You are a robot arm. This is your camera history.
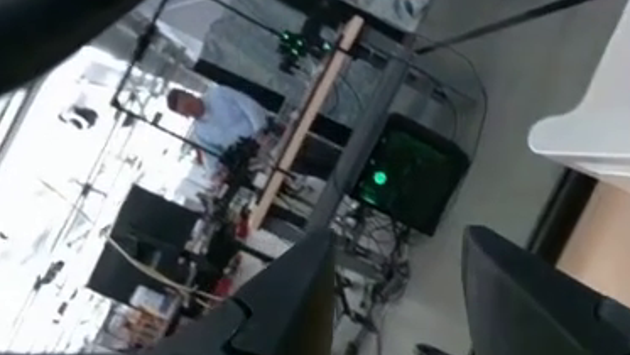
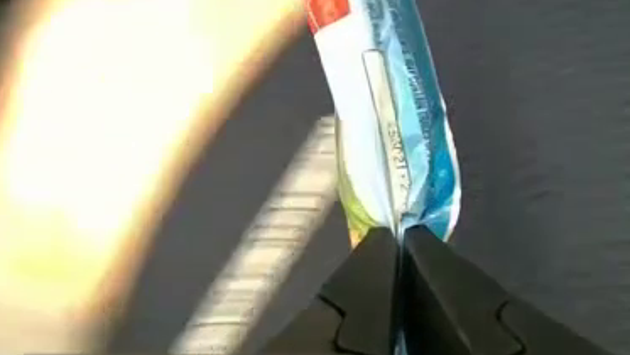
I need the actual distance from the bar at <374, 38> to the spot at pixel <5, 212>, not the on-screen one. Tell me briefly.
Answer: 0.23 m
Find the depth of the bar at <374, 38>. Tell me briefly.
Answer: Around 0.11 m.
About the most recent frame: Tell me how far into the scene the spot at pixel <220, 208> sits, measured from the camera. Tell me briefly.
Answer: It's roughly 0.20 m from the lens.
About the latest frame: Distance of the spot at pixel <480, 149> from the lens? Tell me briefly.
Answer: 0.15 m, roughly.
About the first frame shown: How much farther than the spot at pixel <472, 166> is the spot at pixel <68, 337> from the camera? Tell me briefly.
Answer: Approximately 1.04 m.
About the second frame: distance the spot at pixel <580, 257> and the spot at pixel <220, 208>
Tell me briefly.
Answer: Just about 0.12 m.
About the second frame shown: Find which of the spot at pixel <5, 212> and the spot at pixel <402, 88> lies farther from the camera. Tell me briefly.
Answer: The spot at pixel <5, 212> is further away.
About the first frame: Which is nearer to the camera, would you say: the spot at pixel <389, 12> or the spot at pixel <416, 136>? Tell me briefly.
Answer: Closer: the spot at pixel <416, 136>
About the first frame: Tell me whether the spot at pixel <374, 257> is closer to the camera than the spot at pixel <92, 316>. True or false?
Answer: true
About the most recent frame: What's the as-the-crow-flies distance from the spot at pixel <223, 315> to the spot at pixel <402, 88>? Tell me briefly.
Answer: Estimated: 0.10 m.
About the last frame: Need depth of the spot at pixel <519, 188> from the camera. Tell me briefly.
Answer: 0.14 m from the camera.
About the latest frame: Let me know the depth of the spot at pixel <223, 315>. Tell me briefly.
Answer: That's 0.18 m.
